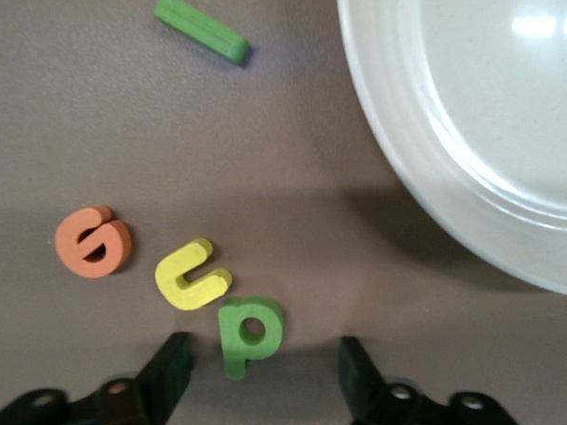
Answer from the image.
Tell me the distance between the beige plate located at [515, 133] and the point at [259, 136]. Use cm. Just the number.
9
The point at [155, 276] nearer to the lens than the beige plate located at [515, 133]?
No
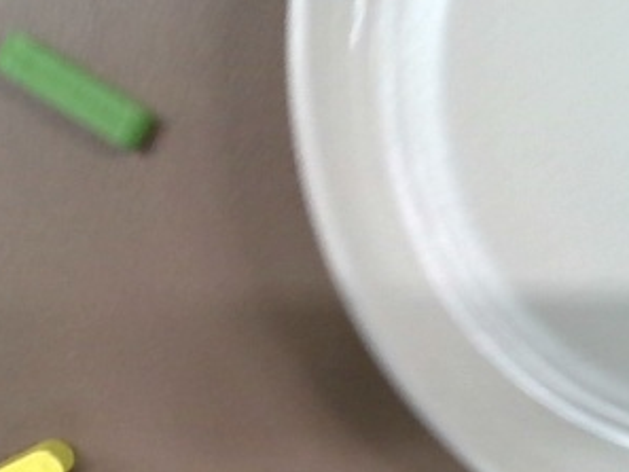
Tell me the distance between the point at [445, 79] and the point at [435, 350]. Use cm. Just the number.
5
